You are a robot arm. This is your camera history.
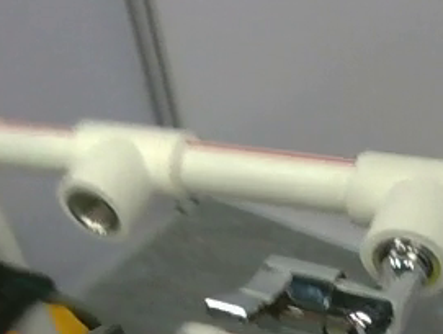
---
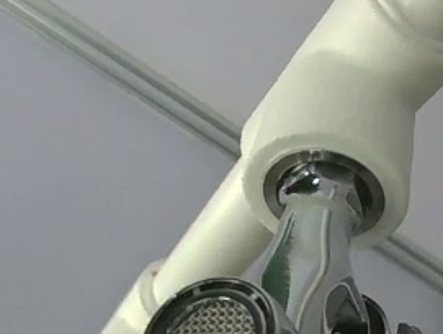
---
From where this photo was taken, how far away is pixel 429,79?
about 14 centimeters
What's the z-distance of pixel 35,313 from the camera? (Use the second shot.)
about 70 centimeters
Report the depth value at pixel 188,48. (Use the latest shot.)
about 77 centimeters
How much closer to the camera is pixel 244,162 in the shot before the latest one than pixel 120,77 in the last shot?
53 centimeters
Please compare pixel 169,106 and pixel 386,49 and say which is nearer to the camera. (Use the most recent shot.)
pixel 386,49
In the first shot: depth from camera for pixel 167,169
about 31 centimeters
